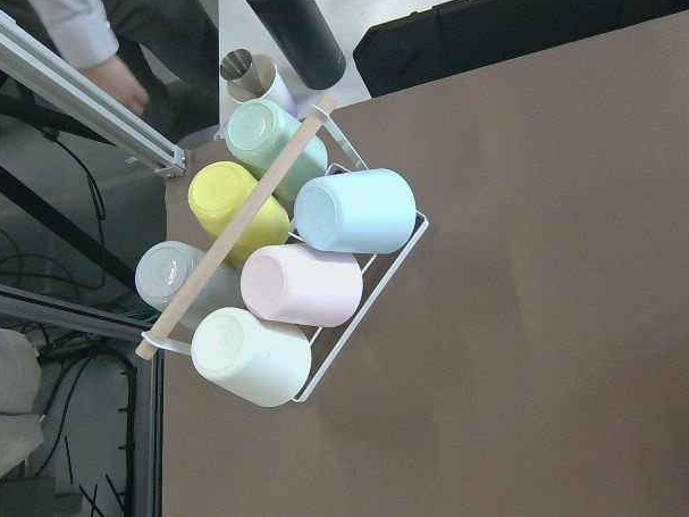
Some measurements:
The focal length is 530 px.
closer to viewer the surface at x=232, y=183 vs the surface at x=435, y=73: surface at x=232, y=183
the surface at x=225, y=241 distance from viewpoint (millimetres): 409
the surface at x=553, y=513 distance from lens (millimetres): 431
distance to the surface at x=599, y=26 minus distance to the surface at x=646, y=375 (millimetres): 137
